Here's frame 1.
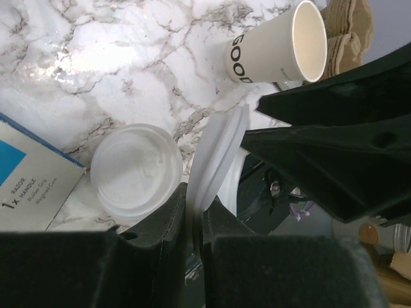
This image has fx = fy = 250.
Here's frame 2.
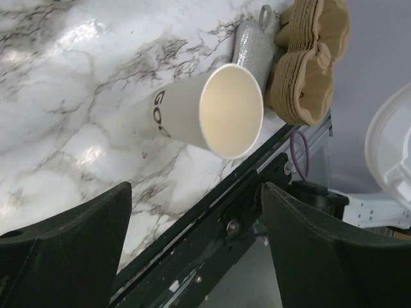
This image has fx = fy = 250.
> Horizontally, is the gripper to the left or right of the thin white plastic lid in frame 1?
right
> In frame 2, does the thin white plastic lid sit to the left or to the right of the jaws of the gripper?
right
